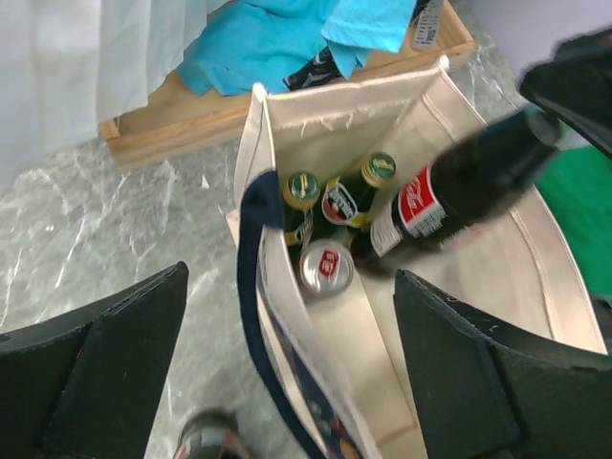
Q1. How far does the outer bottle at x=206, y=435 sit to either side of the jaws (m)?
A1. Left 0.067 m

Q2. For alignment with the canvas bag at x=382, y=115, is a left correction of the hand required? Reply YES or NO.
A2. NO

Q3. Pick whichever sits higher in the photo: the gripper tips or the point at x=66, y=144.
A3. The point at x=66, y=144

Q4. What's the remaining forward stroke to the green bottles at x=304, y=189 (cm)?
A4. 13.0 cm

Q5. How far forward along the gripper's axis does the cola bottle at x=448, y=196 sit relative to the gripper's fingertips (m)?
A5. 0.094 m

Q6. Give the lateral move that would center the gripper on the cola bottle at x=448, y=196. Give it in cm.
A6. Right 10.0 cm

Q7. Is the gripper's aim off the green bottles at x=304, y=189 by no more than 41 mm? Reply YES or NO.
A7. NO

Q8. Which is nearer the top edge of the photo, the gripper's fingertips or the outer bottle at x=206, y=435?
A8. The gripper's fingertips

